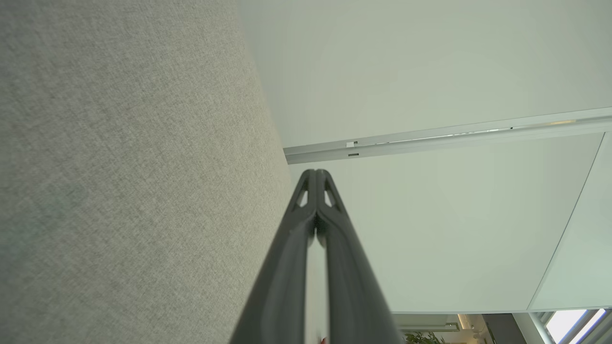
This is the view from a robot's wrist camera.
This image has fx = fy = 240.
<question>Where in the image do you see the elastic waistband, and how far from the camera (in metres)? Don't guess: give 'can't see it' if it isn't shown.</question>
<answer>can't see it</answer>
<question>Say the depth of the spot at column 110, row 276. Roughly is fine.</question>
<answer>I'd estimate 0.13 m.</answer>
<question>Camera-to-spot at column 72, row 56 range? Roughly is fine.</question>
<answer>Estimated at 0.12 m.</answer>
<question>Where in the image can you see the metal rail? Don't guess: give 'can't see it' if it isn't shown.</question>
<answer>column 431, row 136</answer>
